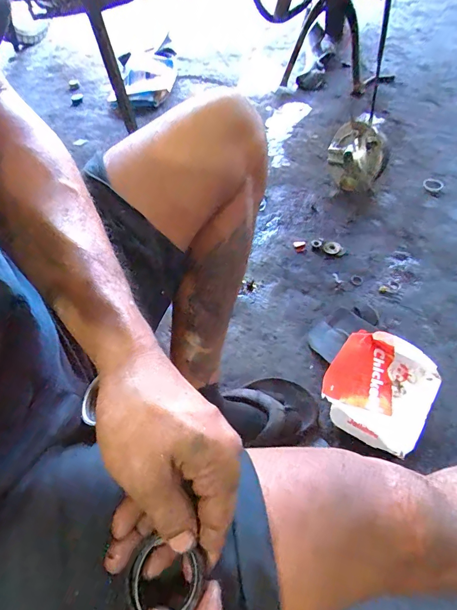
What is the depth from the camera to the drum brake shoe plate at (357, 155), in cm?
89.6
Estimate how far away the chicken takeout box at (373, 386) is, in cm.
58.5
